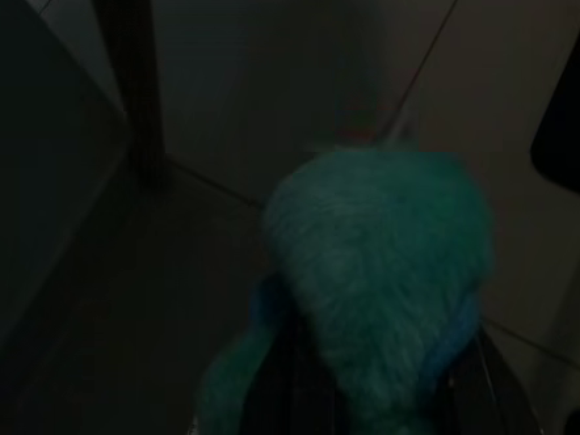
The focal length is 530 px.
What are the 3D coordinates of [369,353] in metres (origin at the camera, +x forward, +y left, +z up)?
(0.076, -0.012, -0.020)

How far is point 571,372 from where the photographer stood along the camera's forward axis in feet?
2.10

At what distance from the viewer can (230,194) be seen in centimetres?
73.2

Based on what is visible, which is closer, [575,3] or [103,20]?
[103,20]

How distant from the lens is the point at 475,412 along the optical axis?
7.4 centimetres

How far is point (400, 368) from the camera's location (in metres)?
0.07

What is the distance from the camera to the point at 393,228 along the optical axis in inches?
3.27

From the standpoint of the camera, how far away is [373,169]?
0.10 metres

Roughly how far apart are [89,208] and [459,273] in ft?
2.11

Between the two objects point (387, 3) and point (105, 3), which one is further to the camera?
point (387, 3)

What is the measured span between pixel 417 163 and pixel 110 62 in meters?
0.46

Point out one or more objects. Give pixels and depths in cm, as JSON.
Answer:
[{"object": "fluffy teal keychain", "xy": [374, 269], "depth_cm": 7.9}]

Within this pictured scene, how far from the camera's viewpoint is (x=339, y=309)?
78mm

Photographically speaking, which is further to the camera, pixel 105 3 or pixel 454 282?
pixel 105 3

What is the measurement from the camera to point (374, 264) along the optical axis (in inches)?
3.12

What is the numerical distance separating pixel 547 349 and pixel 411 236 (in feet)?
2.19

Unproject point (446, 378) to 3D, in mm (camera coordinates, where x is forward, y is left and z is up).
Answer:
(79, -24, -25)

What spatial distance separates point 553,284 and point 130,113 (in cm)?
56.4
